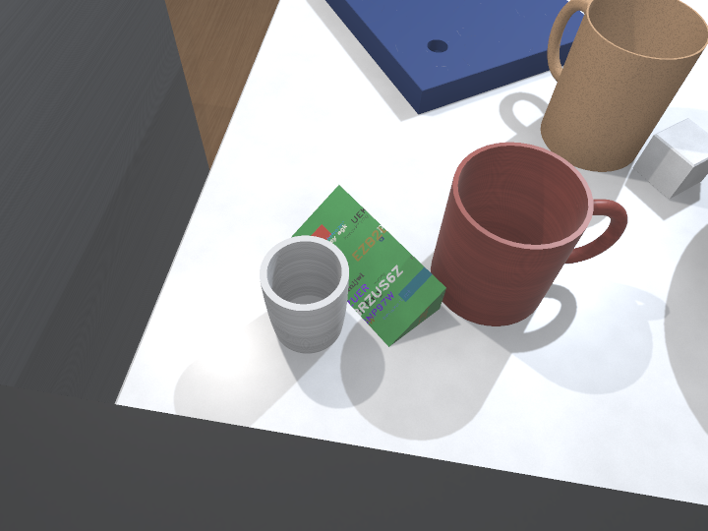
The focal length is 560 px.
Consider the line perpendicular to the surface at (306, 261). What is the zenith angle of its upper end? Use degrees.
89
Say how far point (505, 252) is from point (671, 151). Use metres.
0.21
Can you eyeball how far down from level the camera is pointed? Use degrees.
57
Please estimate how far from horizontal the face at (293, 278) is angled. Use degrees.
87
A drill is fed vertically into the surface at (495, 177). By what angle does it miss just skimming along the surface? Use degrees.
0
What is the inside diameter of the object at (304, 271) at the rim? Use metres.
0.04
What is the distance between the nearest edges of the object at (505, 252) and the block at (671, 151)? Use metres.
0.10
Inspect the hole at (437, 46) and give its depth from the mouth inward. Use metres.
0.01
